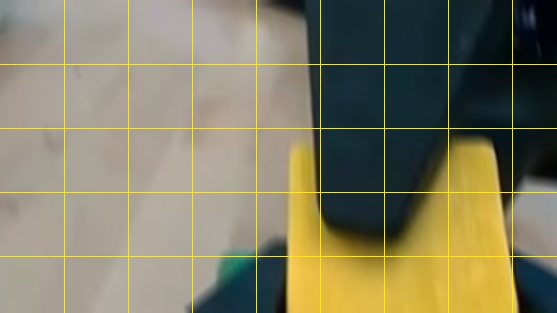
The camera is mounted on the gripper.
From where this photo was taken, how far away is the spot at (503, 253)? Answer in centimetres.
Approx. 8.1 cm.

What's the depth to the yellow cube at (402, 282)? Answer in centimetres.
Approx. 8.0 cm.

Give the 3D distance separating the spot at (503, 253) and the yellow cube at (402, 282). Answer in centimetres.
Approx. 1.4 cm.

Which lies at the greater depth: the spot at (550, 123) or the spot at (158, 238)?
The spot at (158, 238).

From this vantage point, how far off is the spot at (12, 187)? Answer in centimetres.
Approx. 29.4 cm.

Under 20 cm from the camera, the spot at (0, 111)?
Nope.

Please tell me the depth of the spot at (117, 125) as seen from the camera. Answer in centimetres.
Approx. 35.4 cm.

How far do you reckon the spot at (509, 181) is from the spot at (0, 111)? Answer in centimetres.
Approx. 28.3 cm.

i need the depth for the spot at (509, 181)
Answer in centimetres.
Approx. 12.4 cm.

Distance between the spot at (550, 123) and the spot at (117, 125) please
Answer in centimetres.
Approx. 26.7 cm.

